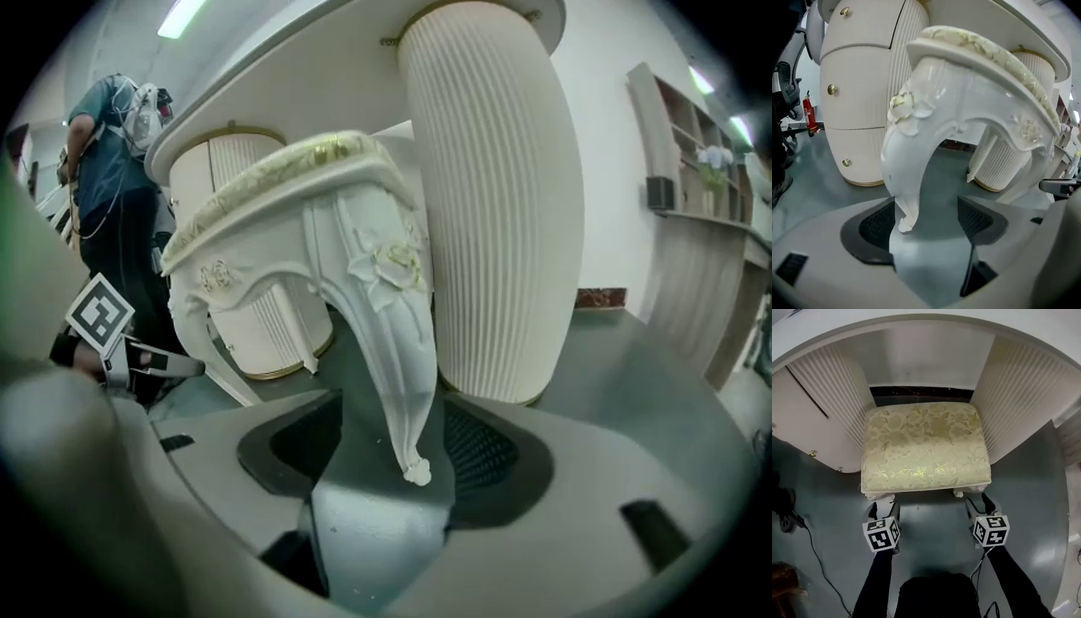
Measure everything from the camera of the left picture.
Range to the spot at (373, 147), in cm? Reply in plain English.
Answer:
The range from the camera to the spot at (373, 147) is 7.8 cm.
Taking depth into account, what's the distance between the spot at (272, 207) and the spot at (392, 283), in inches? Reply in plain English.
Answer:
From the spot at (272, 207) to the spot at (392, 283) it is 3.4 in.
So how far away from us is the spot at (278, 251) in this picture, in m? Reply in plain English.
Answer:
The range from the camera to the spot at (278, 251) is 0.107 m.
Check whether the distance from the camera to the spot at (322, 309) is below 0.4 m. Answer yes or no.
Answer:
No
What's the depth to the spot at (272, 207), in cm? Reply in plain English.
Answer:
The camera is separated from the spot at (272, 207) by 9.0 cm.
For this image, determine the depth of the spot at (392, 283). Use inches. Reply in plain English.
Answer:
In this image, the depth of the spot at (392, 283) is roughly 3.6 in.
